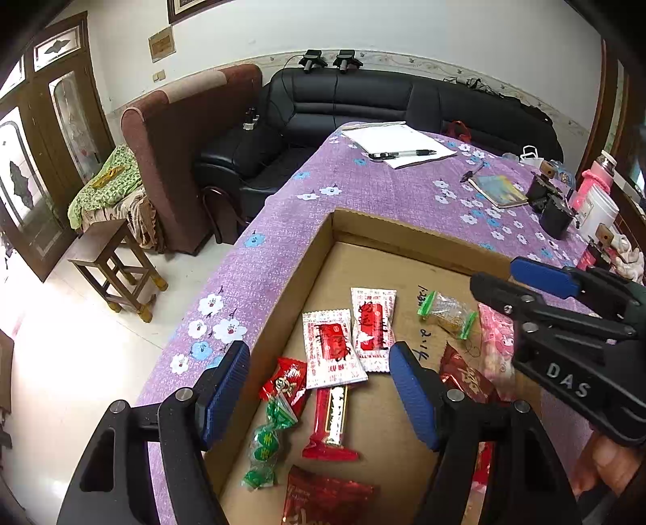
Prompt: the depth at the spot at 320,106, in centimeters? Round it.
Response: 111

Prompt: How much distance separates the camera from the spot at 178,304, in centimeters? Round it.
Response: 112

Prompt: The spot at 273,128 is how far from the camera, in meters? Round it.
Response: 1.21

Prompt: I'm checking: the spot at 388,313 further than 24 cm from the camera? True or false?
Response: False

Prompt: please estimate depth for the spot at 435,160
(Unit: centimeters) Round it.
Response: 39

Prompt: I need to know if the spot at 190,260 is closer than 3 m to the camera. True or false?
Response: True

